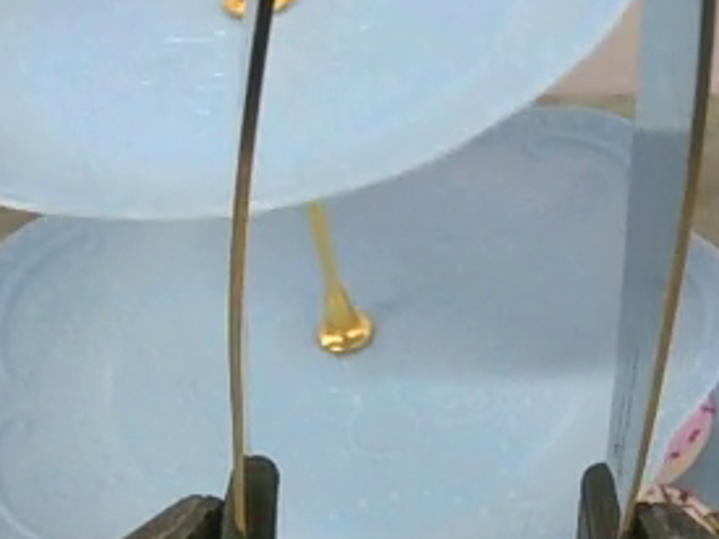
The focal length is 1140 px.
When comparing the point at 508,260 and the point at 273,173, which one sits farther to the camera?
the point at 508,260

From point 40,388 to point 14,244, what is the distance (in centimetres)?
5.1

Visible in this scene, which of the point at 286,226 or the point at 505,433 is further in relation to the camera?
the point at 286,226

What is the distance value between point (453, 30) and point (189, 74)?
51mm

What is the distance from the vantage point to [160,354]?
0.314 metres

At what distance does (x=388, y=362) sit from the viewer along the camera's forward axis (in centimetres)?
29.6

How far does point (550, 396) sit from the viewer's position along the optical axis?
27.6 centimetres

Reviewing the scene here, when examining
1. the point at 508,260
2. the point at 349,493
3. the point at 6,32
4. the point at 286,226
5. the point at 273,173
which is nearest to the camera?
the point at 273,173

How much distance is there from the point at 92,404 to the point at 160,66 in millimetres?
110

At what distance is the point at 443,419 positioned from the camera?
0.912ft

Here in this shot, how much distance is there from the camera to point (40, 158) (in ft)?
0.652

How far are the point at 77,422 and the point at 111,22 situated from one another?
0.106 meters

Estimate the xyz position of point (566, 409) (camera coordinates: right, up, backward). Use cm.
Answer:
(5.1, -3.4, -27.2)

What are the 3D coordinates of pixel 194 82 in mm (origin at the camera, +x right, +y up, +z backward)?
(-30, 34, -220)

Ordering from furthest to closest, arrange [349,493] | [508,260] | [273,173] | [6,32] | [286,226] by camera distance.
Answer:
1. [286,226]
2. [508,260]
3. [349,493]
4. [6,32]
5. [273,173]

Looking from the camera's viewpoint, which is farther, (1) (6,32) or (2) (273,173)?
(1) (6,32)

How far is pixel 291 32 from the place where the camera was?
22.8 cm

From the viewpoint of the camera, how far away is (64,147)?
0.203 m

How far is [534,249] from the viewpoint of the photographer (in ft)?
1.031

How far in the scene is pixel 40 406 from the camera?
0.299m

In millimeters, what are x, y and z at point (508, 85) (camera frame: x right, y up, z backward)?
(26, 31, -196)

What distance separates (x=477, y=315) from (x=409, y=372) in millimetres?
25

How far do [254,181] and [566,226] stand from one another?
0.492 ft
